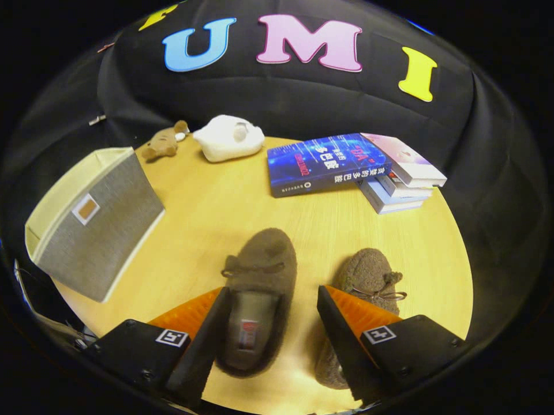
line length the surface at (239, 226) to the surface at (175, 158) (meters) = 0.395
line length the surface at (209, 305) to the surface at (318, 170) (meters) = 0.338
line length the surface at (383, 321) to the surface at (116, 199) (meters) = 0.364
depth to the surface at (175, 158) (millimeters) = 532
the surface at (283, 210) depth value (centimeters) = 36.8
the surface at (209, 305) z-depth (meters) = 0.107
